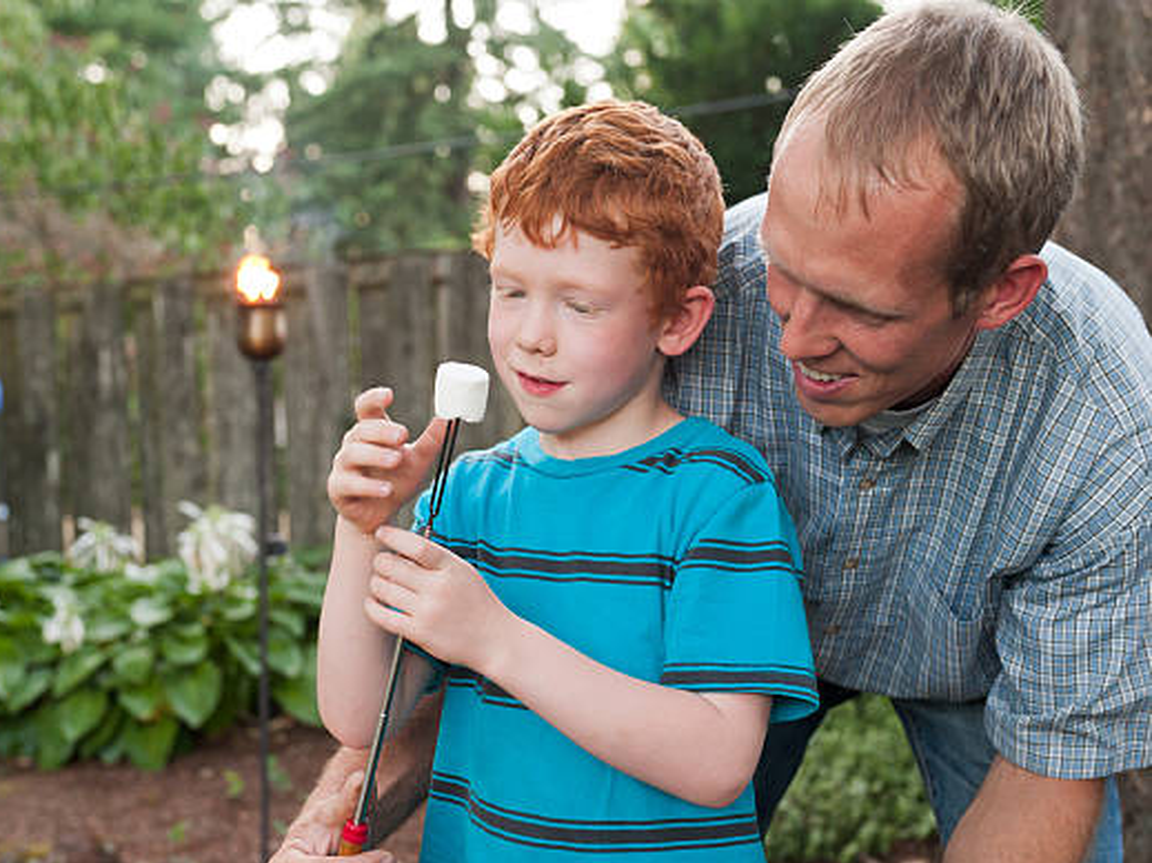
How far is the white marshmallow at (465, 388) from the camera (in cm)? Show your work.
Opposite edges: (461, 362), (461, 422)
Real size ~ 5.9 cm
Size in the image = 422 - 362 = 60 px
Focal length ~ 1180 px
Depth = focal length * real size / size in the image = 1180 * 5.9 / 60 = 116.0 cm
